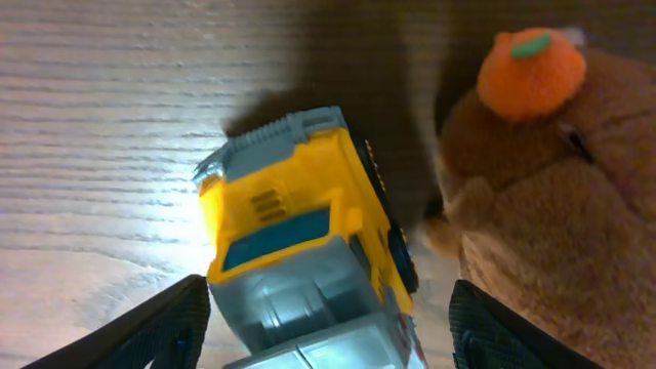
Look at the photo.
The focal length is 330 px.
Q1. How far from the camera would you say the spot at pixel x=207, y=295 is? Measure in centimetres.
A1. 9.9 centimetres

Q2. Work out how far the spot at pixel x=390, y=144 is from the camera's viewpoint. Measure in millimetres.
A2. 137 millimetres

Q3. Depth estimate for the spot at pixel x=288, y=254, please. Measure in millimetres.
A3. 84 millimetres

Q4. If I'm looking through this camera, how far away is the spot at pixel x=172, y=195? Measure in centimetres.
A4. 14.6 centimetres

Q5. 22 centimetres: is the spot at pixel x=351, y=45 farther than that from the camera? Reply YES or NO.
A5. NO

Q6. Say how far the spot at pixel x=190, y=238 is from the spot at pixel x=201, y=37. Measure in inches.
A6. 3.5 inches

